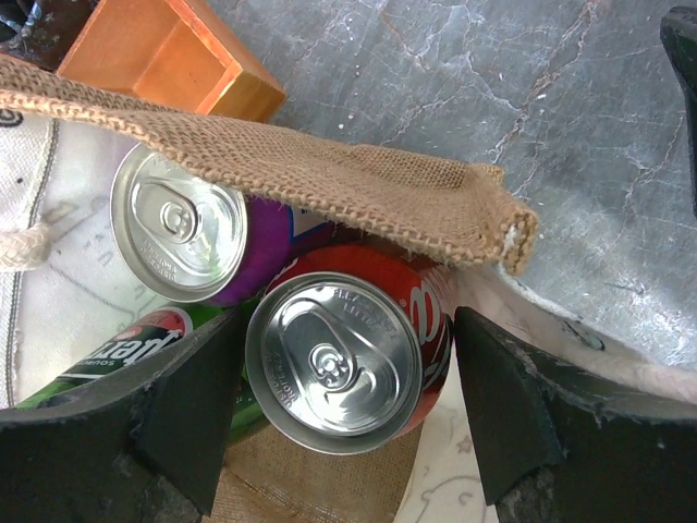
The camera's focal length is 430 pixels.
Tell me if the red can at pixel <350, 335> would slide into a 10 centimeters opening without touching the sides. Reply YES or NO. YES.
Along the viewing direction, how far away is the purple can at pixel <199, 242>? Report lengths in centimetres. 13
